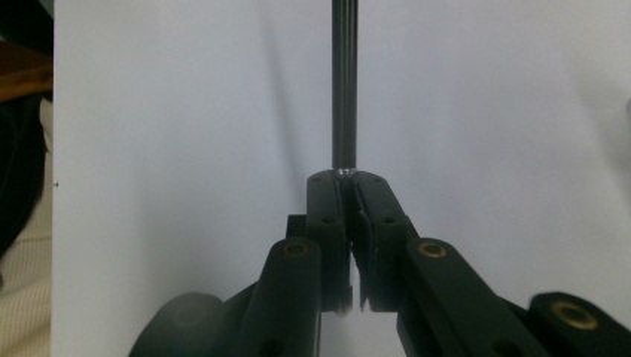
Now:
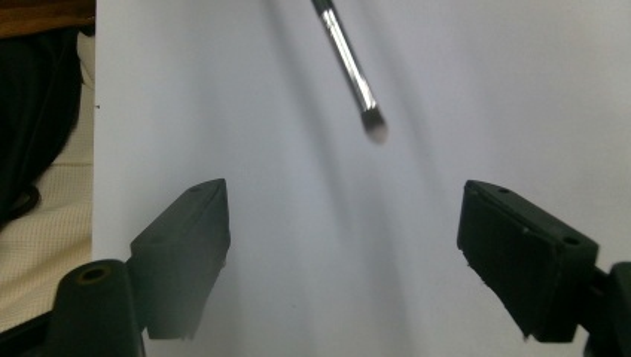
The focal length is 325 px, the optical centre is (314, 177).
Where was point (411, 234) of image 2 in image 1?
hidden
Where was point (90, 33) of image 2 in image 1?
[54, 98]
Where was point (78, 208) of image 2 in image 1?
[43, 287]
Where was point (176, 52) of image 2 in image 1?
[137, 121]
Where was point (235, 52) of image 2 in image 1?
[198, 116]
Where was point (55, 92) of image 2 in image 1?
[17, 165]
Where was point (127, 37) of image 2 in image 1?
[85, 110]
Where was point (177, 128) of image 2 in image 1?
[142, 200]
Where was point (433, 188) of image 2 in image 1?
hidden
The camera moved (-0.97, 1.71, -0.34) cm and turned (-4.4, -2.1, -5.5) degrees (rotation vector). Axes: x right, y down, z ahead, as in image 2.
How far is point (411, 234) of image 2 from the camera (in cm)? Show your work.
Match in image 1: hidden, so can't triangulate
Depth by eye ≈ 16.2 cm
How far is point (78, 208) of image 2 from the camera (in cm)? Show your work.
Match in image 1: (43, 287)
Lens distortion: small
With the camera's turn undone = (43, 287) rotated by (4.4, 2.1, 5.5) degrees = (60, 233)
Disparity in y = 233 − 208 = 25 px
Pixels from centre = 233 − 177 = 56 px
Depth = (focal length × move down − pixels from centre × move ahead) / disparity = (325 × 1.71 − 56 × (-0.34)) / 25 = (555.75 − (-19.04)) / 25 = 574.79 / 25 = 23.0 cm
